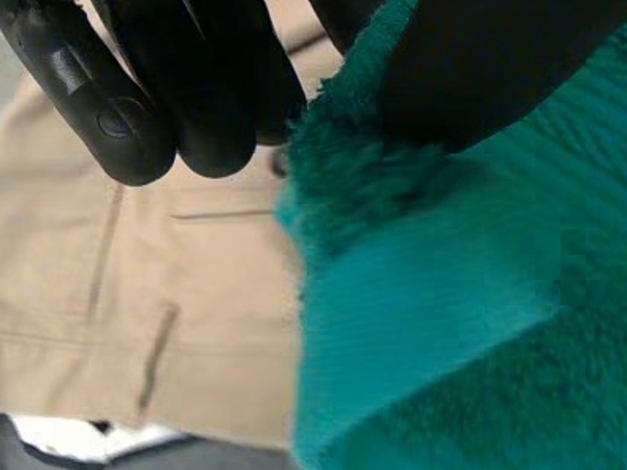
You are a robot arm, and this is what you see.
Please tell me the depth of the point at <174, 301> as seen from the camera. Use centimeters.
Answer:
29.4
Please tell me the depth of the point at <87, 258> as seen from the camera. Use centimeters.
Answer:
32.6
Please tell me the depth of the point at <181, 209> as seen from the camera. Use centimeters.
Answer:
30.1
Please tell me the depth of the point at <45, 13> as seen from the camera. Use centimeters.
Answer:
10.9
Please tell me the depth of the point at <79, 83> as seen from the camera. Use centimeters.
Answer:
11.1
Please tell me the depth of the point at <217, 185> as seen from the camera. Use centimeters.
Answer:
29.5
